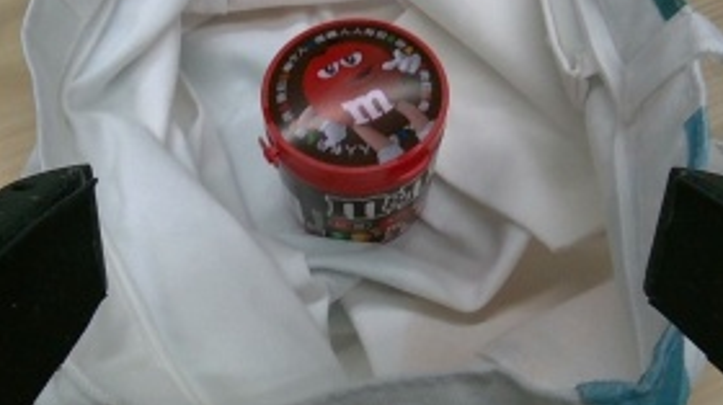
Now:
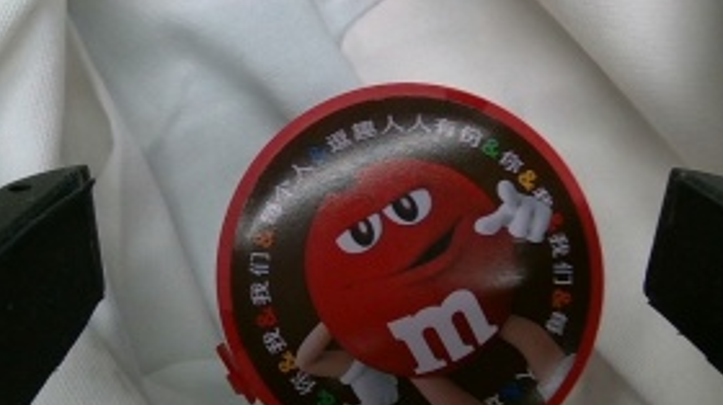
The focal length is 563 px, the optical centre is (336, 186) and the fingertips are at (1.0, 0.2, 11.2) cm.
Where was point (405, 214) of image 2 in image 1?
[349, 62]
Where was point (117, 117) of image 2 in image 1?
[201, 106]
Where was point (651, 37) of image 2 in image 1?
[498, 24]
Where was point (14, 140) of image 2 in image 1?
[150, 90]
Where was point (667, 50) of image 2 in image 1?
[510, 34]
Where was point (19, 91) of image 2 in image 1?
[154, 68]
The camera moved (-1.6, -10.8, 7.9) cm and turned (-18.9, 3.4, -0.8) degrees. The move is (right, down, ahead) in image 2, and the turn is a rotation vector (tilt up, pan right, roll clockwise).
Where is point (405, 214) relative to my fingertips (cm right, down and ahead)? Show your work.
Same point in image 1: (349, 62)
Lens distortion: small
Without the rotation = (349, 62) rotated by (18.9, -3.4, 0.8) degrees = (318, -157)
Shift in y = -157 - 214 = -371 px
Pixels from centre = -157 - 186 = -343 px
Depth = (focal length · move down - pixels from centre · move ahead) / shift = (563 · (-10.8) - (-343) · 7.9) / (-371) = (-6080.4 - (-2709.7)) / (-371) = -3370.7 / (-371) = 9.1 cm
Right of the camera = (x - centre x) · depth / focal length = (405 - 336) · 9.1 / 563 = 1.1 cm
Down from the camera = (y - centre y) · depth / focal length = (214 - 186) · 9.1 / 563 = 0.5 cm
Offset = (right, down, depth) - fingertips = (1.1, 0.5, 9.1) - (1.0, 0.2, 11.2) = (0.1, 0.3, -2.1) cm
Between the fingers? yes
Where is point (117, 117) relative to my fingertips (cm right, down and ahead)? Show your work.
Same point in image 1: (201, 106)
Lens distortion: small
Without the rotation = (201, 106) rotated by (18.9, -3.4, 0.8) degrees = (150, -107)
Shift in y = -107 - 117 = -224 px
Pixels from centre = -107 - 186 = -293 px
Depth = (focal length · move down - pixels from centre · move ahead) / shift = (563 · (-10.8) - (-293) · 7.9) / (-224) = (-6080.4 - (-2314.7)) / (-224) = -3765.7 / (-224) = 16.8 cm
Right of the camera = (x - centre x) · depth / focal length = (117 - 336) · 16.8 / 563 = -6.5 cm
Down from the camera = (y - centre y) · depth / focal length = (117 - 186) · 16.8 / 563 = -2.1 cm
Offset = (right, down, depth) - fingertips = (-6.5, -2.1, 16.8) - (1.0, 0.2, 11.2) = (-7.5, -2.3, 5.6) cm
Between the fingers? no
